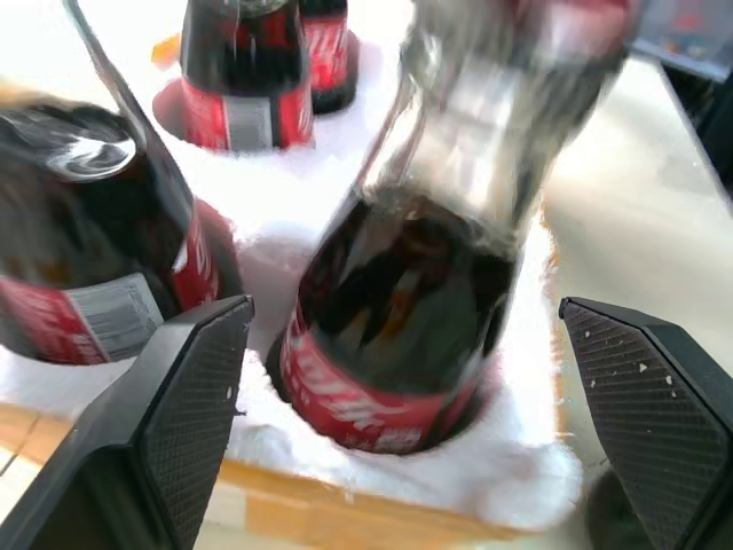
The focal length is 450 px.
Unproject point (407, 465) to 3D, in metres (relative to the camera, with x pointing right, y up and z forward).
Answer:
(0.009, -0.043, 0.103)

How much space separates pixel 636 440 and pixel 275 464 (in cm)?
6.7

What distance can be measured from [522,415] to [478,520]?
30mm

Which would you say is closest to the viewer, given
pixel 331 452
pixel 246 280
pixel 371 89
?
pixel 331 452

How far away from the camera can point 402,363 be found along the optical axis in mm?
96

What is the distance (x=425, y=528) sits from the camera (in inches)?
3.80

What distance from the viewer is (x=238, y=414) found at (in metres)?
0.10

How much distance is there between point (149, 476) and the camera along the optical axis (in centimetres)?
5.8

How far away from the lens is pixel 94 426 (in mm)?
58

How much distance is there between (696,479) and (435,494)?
52 millimetres

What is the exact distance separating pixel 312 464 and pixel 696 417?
6.9 cm

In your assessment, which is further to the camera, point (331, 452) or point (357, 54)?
point (357, 54)

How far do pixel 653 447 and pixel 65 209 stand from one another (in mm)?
114

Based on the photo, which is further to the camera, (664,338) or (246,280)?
(246,280)

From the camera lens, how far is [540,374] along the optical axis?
121 mm

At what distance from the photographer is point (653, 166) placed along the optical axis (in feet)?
1.34

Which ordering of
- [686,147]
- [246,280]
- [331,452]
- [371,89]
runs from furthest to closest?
[686,147], [371,89], [246,280], [331,452]

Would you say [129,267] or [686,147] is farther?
[686,147]

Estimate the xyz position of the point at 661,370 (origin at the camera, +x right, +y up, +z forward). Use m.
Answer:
(0.045, -0.014, 0.068)

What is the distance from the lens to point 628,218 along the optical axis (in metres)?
0.34

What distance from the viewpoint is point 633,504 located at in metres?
0.08

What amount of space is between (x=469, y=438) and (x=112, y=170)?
4.00 inches

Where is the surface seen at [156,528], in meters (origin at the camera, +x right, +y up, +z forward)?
(-0.029, -0.035, 0.061)
